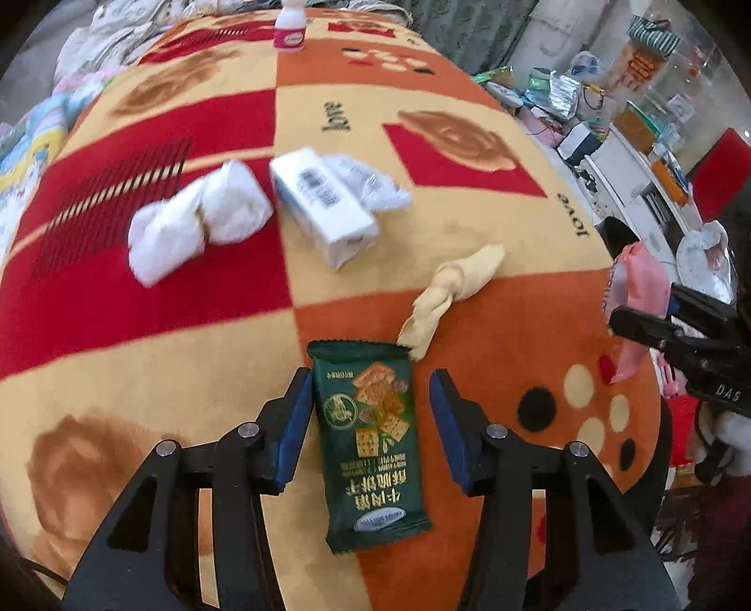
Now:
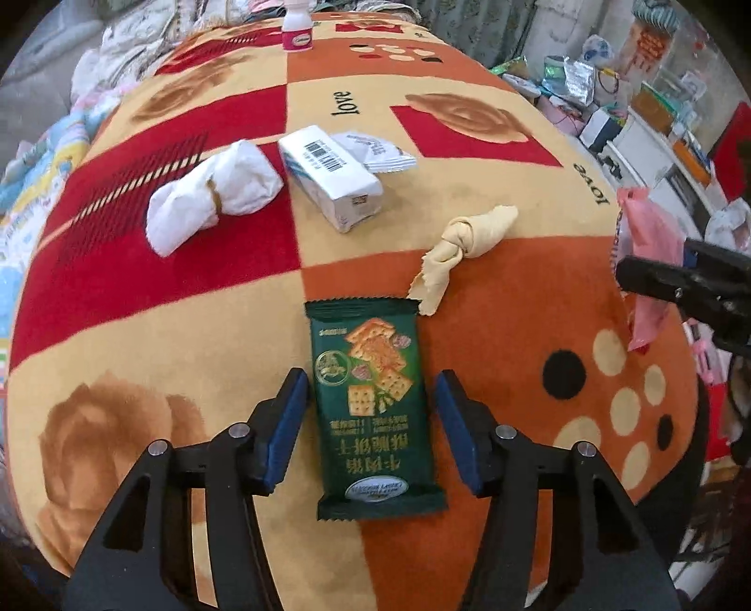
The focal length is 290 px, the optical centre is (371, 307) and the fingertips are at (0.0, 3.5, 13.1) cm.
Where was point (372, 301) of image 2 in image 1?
[366, 345]
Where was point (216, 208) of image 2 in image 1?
[203, 237]
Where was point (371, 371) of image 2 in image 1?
[375, 415]
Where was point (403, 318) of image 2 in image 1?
[401, 363]
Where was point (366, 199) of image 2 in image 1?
[362, 239]
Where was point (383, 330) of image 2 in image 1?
[385, 375]
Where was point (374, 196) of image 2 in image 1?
[369, 236]
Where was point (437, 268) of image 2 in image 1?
[428, 315]
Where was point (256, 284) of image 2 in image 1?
[248, 321]
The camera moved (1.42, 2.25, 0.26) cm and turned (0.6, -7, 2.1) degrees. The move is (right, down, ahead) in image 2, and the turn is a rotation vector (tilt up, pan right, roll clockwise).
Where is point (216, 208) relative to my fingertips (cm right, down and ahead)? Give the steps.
Same point in image 1: (203, 237)
Lens distortion: too large to triangulate
Depth by eye ≈ 13.6 cm
Right of the camera ≈ -8.6 cm
Down from the camera ≈ -5.4 cm
From the fingertips = (right, down, depth) − fingertips = (-8.6, -5.4, 13.6) − (0.0, 3.5, 13.1) = (-8.6, -8.9, 0.5) cm
Between the fingers? no
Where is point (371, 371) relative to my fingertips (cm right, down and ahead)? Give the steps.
Same point in image 1: (375, 415)
Lens distortion: too large to triangulate
Depth by eye ≈ 11.2 cm
Right of the camera = (x − centre x) × depth ÷ focal length = (371 − 371) × 11.2 ÷ 290 = 0.0 cm
Down from the camera = (y − centre y) × depth ÷ focal length = (371 − 307) × 11.2 ÷ 290 = 2.5 cm
From the fingertips = (right, down, depth) − fingertips = (0.0, 2.5, 11.2) − (0.0, 3.5, 13.1) = (0.0, -1.0, -1.9) cm
Between the fingers? maybe
